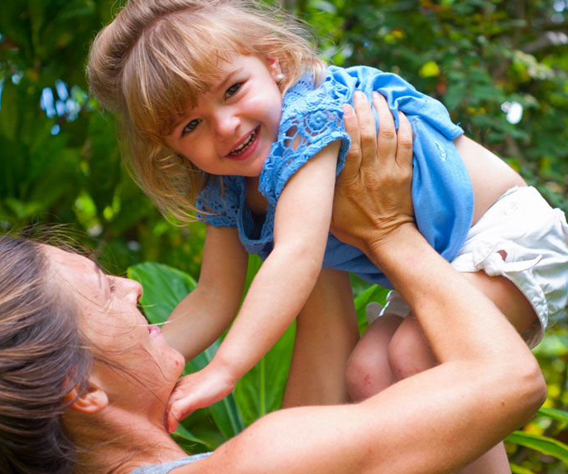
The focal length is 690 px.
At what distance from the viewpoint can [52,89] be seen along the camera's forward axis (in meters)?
3.47

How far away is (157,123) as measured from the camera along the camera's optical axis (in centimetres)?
148

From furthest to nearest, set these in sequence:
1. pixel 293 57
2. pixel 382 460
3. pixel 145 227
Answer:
1. pixel 145 227
2. pixel 293 57
3. pixel 382 460

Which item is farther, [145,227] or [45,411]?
[145,227]

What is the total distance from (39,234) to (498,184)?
1.13 meters

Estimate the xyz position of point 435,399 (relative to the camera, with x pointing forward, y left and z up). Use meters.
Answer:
(1.11, -0.24, -0.26)

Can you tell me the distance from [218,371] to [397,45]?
1.97 metres

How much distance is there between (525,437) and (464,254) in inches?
34.7

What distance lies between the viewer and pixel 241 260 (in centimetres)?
171

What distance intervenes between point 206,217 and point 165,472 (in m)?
0.64

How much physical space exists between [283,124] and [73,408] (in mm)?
697

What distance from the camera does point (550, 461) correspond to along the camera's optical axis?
3.69m

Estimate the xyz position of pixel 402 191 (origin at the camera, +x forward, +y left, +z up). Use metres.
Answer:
(1.52, -0.26, 0.10)

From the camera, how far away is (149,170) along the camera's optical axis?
167cm

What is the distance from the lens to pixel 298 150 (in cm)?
141

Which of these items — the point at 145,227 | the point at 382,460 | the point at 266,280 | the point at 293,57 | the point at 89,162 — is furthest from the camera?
the point at 145,227

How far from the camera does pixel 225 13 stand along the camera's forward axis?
1562 mm

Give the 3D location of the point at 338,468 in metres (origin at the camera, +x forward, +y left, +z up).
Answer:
(1.06, -0.08, -0.36)

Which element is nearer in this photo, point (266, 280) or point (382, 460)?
point (382, 460)

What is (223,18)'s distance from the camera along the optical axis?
1.54 metres

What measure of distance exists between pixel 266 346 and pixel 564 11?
2.65 metres

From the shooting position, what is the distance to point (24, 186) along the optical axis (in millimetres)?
3032

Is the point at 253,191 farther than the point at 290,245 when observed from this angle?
Yes
